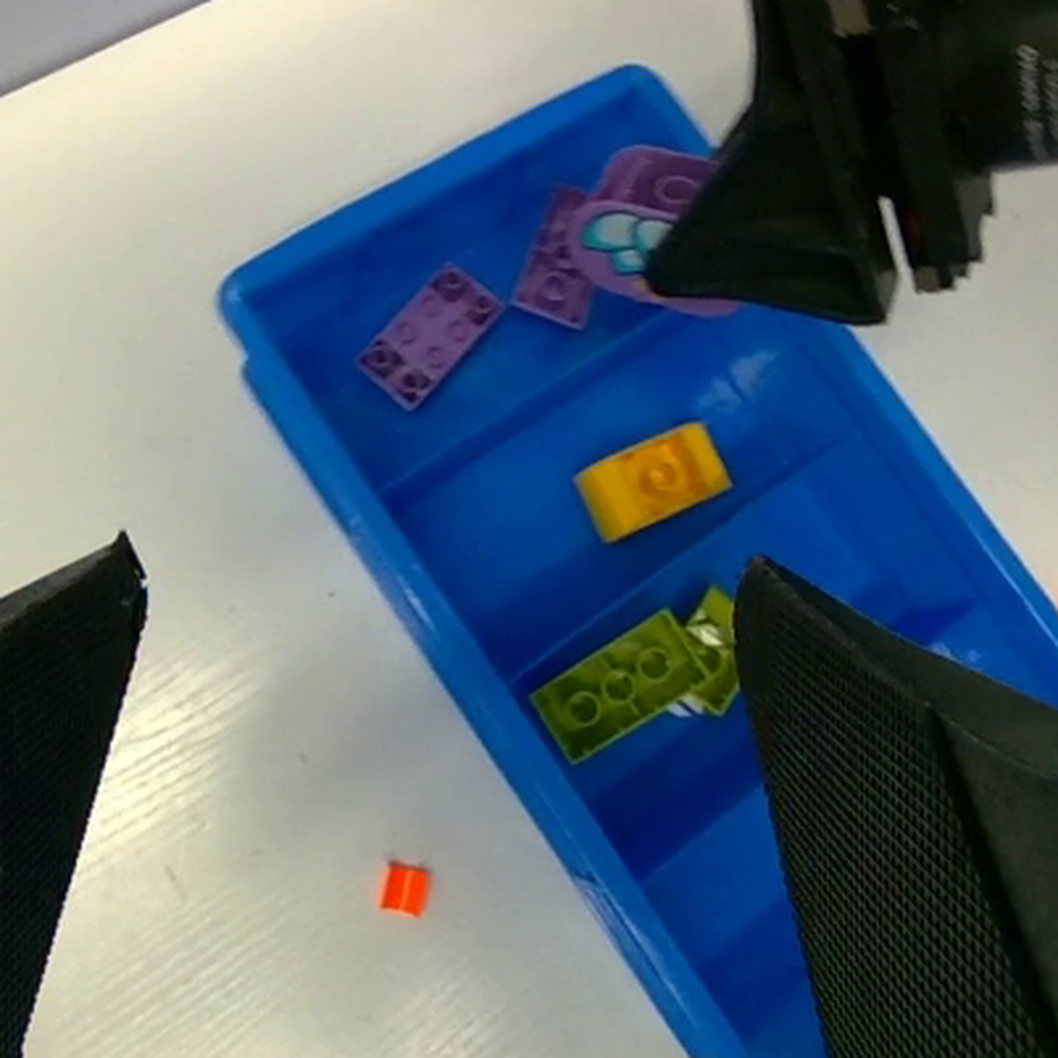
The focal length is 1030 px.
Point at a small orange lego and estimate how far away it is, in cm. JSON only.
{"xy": [409, 880], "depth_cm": 39.5}
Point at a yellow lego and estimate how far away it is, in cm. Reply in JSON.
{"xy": [672, 472], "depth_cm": 43.8}
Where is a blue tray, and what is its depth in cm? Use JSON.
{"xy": [461, 511], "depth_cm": 43.6}
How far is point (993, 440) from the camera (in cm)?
49.1
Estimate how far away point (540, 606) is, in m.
0.431
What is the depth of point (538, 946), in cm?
40.1
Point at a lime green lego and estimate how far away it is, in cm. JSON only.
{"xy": [625, 682], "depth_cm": 40.1}
